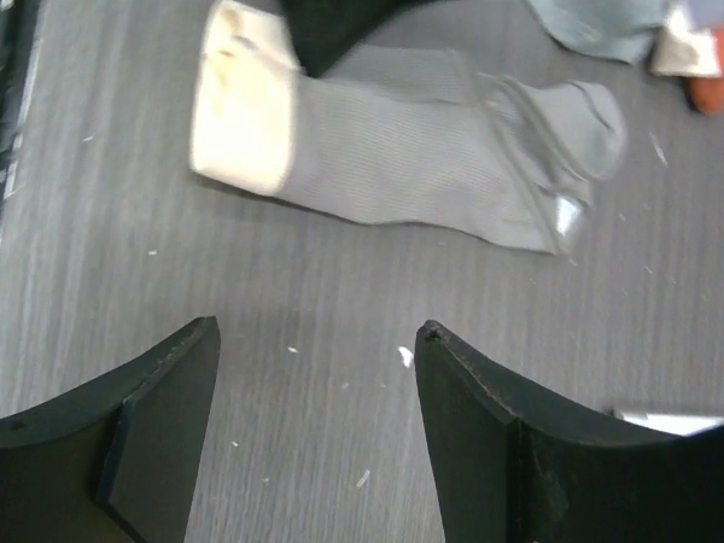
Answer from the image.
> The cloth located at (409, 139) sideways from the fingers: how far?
1.9 inches right
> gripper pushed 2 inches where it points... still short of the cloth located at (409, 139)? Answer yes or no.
yes
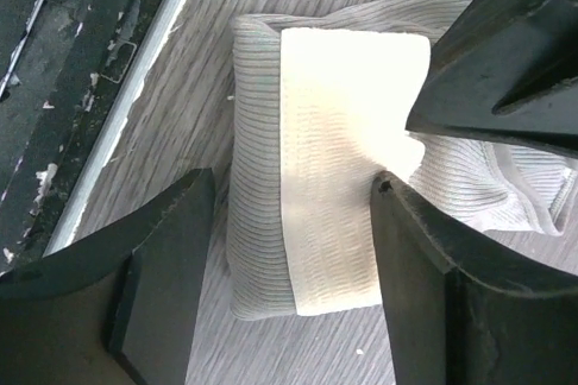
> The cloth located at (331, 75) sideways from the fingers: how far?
0.5 inches right
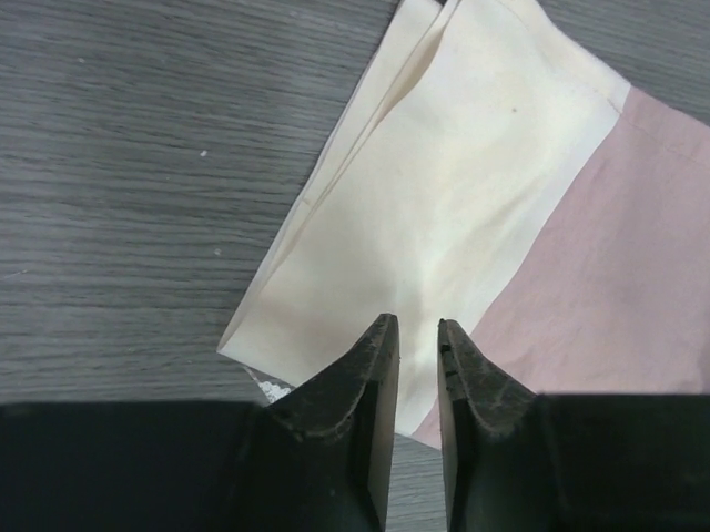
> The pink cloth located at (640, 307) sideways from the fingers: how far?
3.9 inches right
